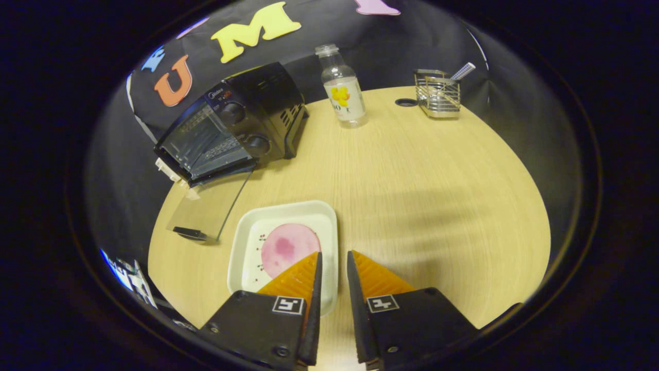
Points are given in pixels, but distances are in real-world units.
The distance of the spot at (x=219, y=89) from the spot at (x=444, y=212) is about 13 in.
In camera coordinates, the spot at (x=436, y=117) has a depth of 10 in.
Looking through the camera, the spot at (x=454, y=242) is about 5 in away.
The picture puts the spot at (x=284, y=218) at a depth of 8 in.
Taking depth into account, the spot at (x=382, y=186) and the spot at (x=284, y=218) are 5 in apart.
Weighing the spot at (x=444, y=212) against the spot at (x=382, y=186) for camera distance, the nearer is the spot at (x=444, y=212).
The camera depth at the spot at (x=428, y=225) is 6 in.
